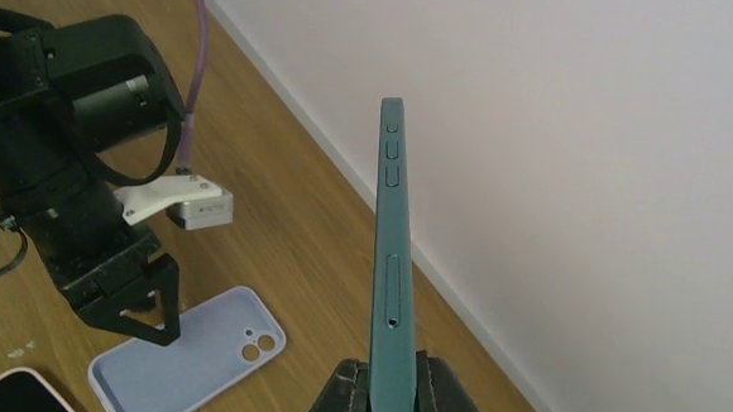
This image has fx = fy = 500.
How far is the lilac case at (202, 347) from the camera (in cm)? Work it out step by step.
Physical size ≈ 15.2 cm
Opposite edges: (104, 409), (265, 308)
Apparent size = sqrt((265 - 104)^2 + (409 - 308)^2) = 190 px
Distance = focal length * physical size / apparent size = 500 * 15.2 / 190 = 40.0 cm
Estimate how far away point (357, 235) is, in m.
0.588
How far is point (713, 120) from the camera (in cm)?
38.3
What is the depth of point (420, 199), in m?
0.609
